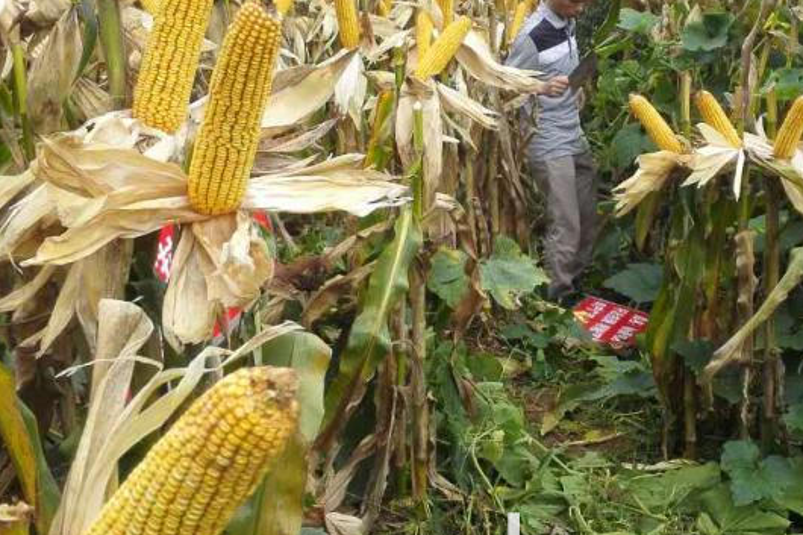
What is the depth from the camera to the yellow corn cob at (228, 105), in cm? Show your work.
Edge pixels: (266, 0), (206, 216)
Physical size across the view ≈ 28.3 cm
Size in pixels = √((266 - 206)² + (216 - 0)²) = 224 px
Focal length ≈ 1070 px
Depth = focal length × physical size / size in pixels = 1070 × 28.3 / 224 = 135.2 cm
